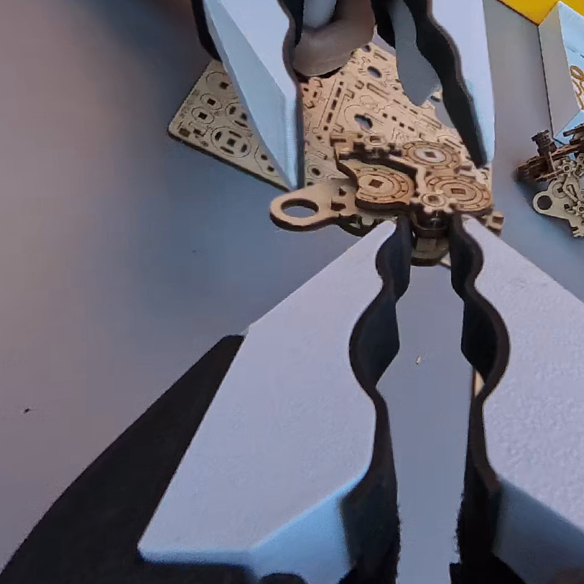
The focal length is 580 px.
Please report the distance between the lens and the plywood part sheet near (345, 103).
34.8 cm.
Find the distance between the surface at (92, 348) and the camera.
22.5 cm.
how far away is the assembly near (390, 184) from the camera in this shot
15.4 cm.
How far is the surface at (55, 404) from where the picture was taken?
21.2 cm.
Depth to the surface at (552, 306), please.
9.3 cm.
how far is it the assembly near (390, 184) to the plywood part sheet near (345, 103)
21.2 cm.
